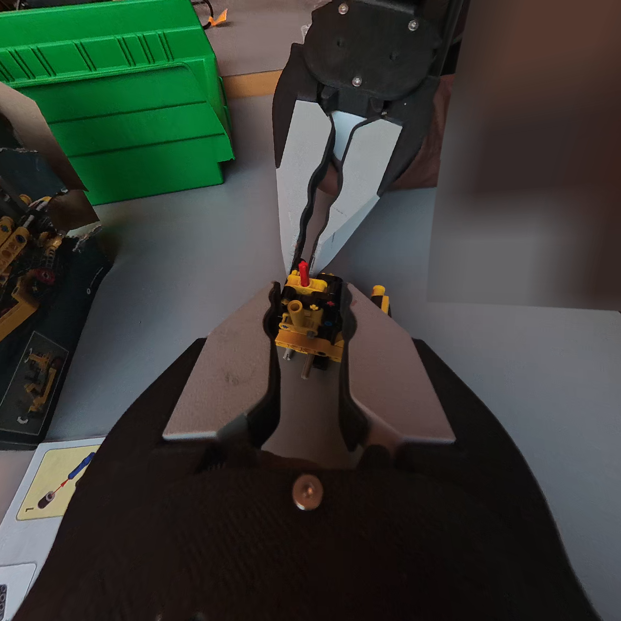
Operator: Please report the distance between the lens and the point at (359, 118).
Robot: About 16.3 cm from the camera.
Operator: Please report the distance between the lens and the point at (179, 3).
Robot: About 29.1 cm from the camera.
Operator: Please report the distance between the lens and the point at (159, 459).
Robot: About 5.9 cm from the camera.
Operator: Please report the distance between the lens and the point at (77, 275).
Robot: About 18.9 cm from the camera.
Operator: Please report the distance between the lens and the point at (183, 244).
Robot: About 23.7 cm from the camera.
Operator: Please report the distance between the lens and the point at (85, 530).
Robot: About 4.8 cm from the camera.
